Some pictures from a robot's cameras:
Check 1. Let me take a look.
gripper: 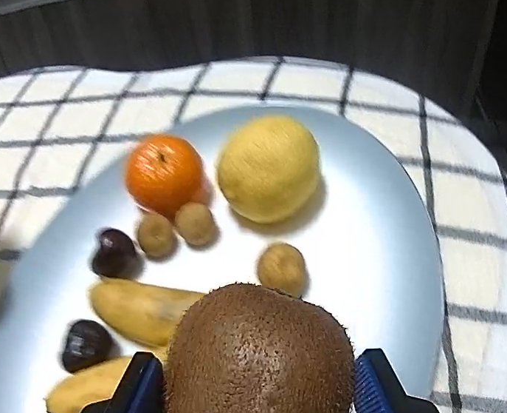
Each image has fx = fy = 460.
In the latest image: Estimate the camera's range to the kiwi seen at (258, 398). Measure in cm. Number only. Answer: 9.5
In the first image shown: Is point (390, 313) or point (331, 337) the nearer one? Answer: point (331, 337)
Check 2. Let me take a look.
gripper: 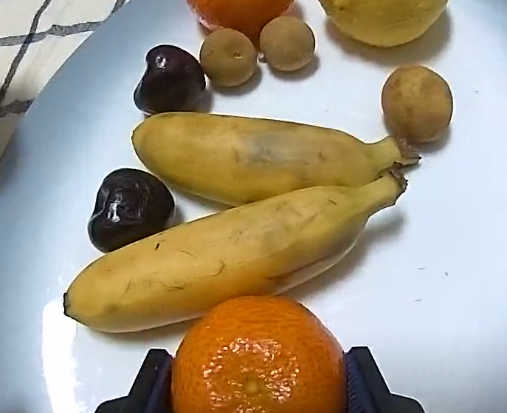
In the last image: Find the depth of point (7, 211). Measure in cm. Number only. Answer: 15.3
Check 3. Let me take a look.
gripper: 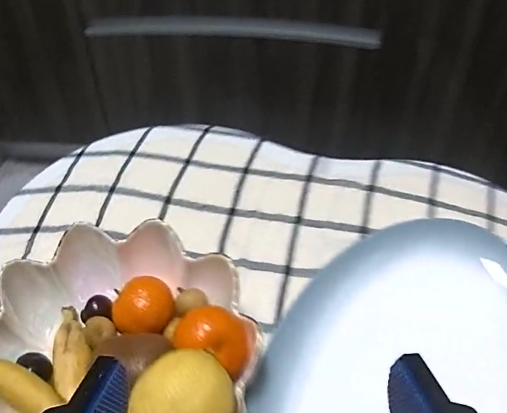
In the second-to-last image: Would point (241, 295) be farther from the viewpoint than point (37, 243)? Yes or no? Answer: No
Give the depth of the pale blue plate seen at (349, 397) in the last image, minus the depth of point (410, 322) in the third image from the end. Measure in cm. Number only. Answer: 8.3
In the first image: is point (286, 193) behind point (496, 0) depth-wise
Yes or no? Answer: No
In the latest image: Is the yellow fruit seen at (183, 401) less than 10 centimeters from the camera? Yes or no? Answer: No
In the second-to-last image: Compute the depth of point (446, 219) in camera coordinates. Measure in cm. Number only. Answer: 14.6
